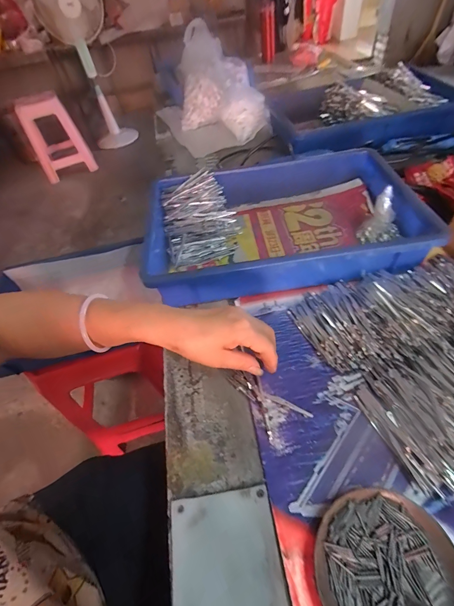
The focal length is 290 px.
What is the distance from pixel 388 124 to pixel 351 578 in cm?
81.9

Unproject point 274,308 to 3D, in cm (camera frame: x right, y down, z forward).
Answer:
(7.3, 0.9, 43.4)

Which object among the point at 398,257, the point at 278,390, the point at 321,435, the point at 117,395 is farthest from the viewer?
the point at 117,395

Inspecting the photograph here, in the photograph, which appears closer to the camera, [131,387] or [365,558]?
[365,558]

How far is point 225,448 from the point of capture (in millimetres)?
314

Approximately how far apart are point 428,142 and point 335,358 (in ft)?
1.963

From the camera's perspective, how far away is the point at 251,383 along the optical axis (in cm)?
34.8

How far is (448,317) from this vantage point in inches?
13.62

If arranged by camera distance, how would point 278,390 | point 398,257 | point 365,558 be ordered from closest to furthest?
point 365,558
point 278,390
point 398,257

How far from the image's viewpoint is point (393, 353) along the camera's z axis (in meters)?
0.347

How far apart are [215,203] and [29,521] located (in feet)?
1.740

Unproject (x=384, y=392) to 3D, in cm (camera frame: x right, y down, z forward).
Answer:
(18.2, 10.4, 32.0)

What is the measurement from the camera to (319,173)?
59.8cm

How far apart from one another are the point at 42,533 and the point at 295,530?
0.973 feet

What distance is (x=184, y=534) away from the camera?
26.0 cm

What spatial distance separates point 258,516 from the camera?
0.863 ft

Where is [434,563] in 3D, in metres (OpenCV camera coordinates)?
(0.175, 0.220, 0.226)

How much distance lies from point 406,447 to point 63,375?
2.160ft

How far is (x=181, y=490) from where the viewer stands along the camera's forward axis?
0.962 feet

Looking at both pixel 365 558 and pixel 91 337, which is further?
pixel 91 337

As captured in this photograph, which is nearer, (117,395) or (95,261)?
(95,261)

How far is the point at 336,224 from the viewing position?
1.761ft

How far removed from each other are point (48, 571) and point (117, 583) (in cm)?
10.5
